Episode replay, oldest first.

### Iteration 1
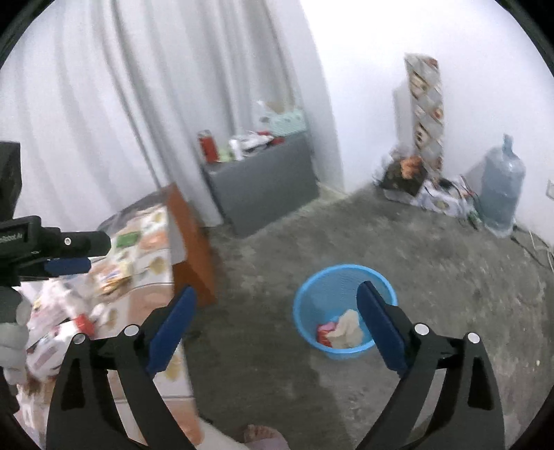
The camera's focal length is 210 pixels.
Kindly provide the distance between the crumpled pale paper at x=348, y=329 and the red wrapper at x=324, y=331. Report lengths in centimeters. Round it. Just about 7 cm.
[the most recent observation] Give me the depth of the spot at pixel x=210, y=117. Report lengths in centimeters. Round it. 109 cm, roughly.
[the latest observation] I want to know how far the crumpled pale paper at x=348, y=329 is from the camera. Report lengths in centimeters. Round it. Somewhere near 55 cm.

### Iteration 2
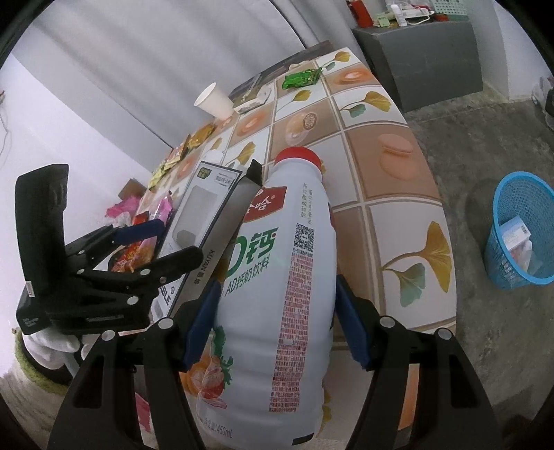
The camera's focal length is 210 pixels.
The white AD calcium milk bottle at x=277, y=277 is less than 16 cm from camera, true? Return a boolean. True

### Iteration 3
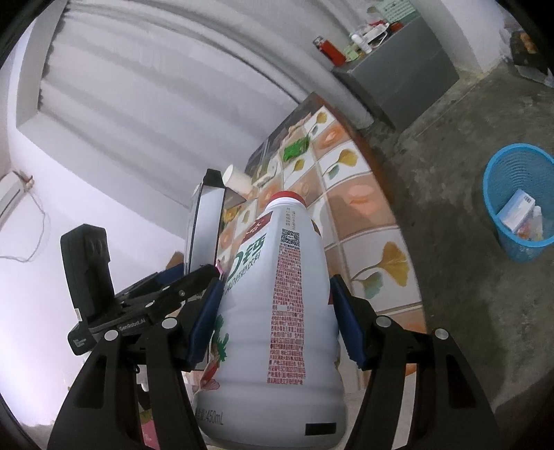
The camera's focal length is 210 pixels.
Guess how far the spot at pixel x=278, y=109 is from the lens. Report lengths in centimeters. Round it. Around 102 cm.
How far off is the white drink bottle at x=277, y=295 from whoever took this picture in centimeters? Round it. That's 9 cm.
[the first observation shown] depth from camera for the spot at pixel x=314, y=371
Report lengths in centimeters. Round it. The depth is 53 cm.
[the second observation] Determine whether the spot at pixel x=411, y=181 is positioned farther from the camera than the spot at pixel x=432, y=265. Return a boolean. True
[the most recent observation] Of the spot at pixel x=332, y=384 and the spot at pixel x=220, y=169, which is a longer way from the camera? My answer is the spot at pixel x=220, y=169.
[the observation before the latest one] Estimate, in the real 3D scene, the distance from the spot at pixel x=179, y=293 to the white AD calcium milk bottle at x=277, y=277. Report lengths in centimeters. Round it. approx 13 cm
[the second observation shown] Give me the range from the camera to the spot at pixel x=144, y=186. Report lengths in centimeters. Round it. That's 126 cm.
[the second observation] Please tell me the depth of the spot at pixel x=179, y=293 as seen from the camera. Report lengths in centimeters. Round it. 18 cm from the camera.
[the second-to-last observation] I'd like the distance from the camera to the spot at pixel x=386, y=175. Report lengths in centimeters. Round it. I'd estimate 15 cm.
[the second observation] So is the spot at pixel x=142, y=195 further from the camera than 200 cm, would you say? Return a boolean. False
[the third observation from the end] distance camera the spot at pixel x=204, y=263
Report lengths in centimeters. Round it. I'd say 92 cm.
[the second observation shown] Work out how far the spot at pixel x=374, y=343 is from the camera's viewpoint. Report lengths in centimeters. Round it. Estimated at 7 cm.
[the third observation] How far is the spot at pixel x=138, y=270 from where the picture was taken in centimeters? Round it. 158 cm.
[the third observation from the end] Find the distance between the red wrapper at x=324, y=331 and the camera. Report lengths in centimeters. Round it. Roughly 58 cm.
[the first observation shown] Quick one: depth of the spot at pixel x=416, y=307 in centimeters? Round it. The camera is 58 cm from the spot at pixel x=416, y=307.
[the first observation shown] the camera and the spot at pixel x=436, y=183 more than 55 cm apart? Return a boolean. True
